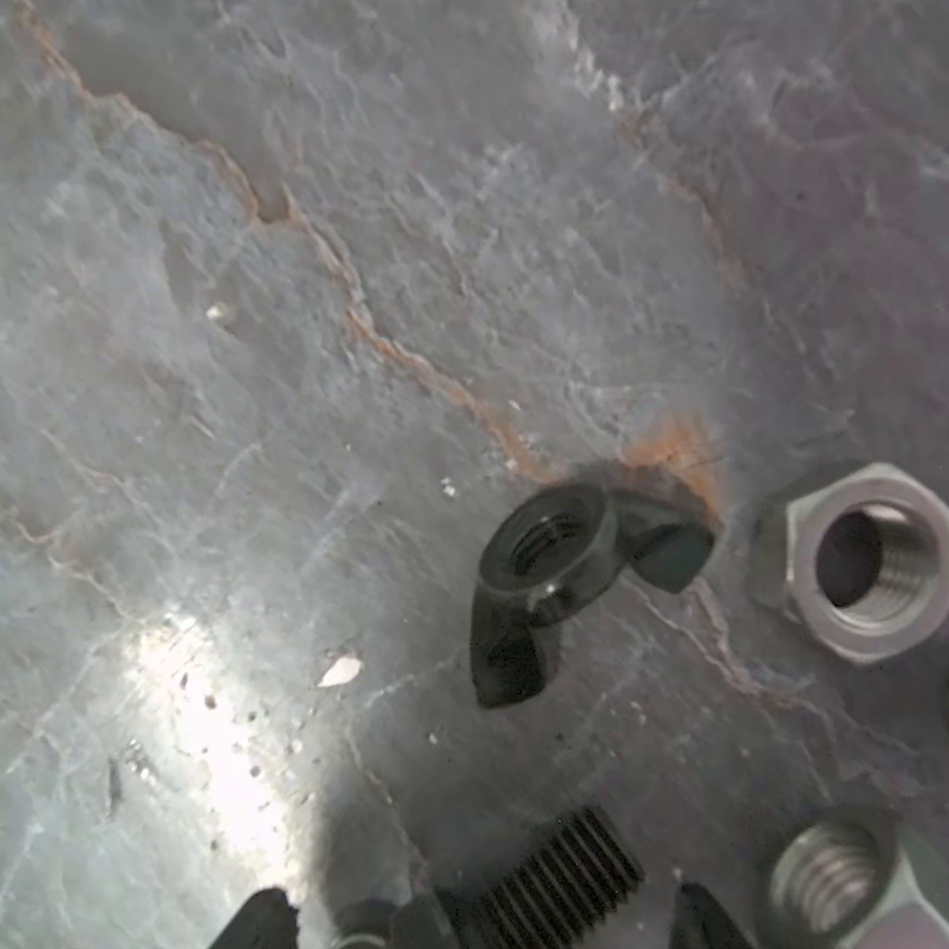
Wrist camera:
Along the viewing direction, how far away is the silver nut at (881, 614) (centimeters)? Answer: The camera is 10.2 centimeters from the silver nut at (881, 614).
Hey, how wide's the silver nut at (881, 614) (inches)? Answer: 1.1 inches
